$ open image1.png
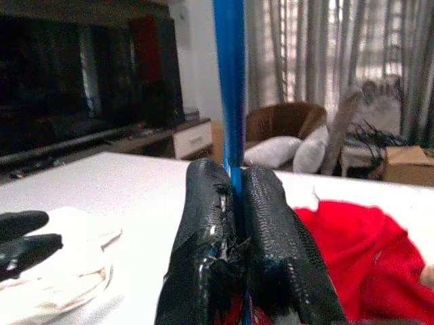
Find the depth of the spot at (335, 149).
~99.3cm

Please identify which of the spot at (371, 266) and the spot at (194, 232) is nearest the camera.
The spot at (194, 232)

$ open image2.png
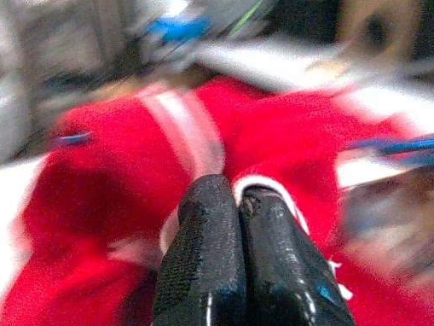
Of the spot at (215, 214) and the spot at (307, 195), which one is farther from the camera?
The spot at (307, 195)

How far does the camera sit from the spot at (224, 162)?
~12.3cm

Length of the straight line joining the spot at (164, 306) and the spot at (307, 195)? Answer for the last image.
~6.1cm

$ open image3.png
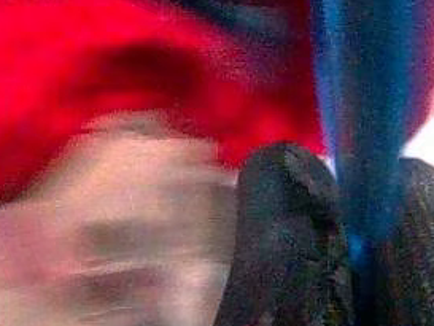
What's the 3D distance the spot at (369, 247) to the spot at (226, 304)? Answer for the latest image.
~1.7cm

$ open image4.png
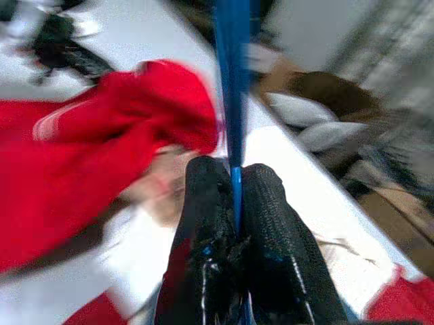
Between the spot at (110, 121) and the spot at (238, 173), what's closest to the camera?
The spot at (238, 173)

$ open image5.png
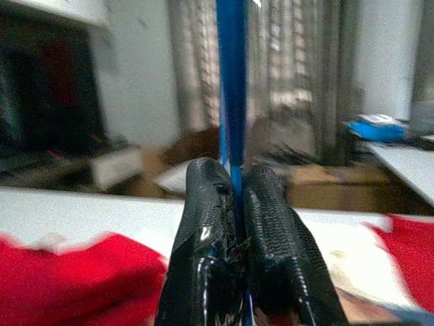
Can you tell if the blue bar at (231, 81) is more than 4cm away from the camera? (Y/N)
Y

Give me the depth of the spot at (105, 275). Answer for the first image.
~37.1cm

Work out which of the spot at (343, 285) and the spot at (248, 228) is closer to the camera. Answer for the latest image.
The spot at (248, 228)

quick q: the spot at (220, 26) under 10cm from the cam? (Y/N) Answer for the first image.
Y

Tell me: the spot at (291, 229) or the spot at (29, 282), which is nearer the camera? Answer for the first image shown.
The spot at (291, 229)

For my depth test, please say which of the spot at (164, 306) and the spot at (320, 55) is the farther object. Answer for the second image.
The spot at (320, 55)

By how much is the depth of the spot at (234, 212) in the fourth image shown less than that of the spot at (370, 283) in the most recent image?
28.5cm

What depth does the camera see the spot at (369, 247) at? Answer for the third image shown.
~7.1cm

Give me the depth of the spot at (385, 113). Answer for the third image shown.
~6.3cm

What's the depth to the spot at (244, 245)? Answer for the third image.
~7.2cm

